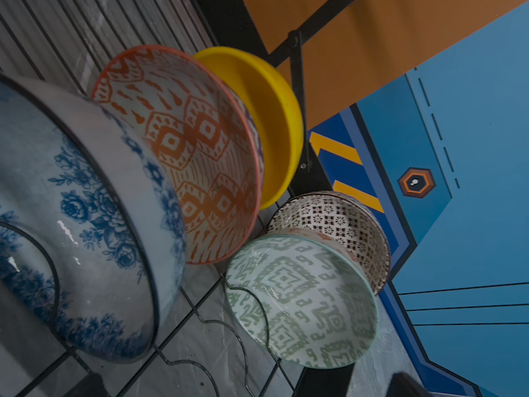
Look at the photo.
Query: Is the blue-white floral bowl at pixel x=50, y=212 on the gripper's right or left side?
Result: left
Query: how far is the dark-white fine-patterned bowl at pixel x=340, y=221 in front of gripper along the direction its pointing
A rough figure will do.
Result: 0.16 metres
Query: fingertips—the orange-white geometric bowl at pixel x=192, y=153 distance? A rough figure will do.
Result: 0.16 metres
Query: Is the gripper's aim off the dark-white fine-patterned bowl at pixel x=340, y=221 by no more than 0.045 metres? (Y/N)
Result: N
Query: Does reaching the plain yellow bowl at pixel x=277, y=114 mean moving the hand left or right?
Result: right
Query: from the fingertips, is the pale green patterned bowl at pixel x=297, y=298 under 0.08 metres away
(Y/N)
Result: N
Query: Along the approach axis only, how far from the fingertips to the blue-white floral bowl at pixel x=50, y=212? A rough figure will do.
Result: 0.08 metres
